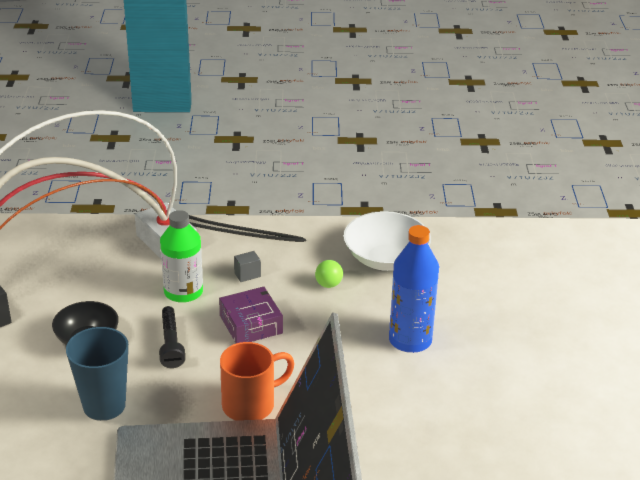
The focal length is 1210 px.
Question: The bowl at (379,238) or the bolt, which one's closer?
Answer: The bolt

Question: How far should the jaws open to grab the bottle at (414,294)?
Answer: 0.2 feet

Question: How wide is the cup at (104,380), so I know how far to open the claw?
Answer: 0.2 feet

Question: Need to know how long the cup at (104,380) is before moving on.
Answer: 0.4 feet

